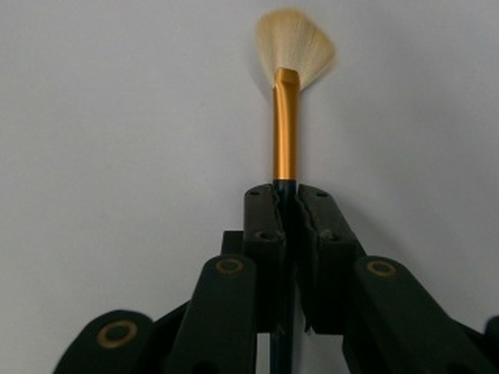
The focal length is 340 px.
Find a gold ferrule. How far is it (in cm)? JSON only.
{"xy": [286, 77], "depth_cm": 9.5}
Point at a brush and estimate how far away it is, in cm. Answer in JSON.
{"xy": [295, 45], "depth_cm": 9.5}
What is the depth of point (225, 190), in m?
0.112
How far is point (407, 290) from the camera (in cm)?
6.2
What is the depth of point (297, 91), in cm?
10.3
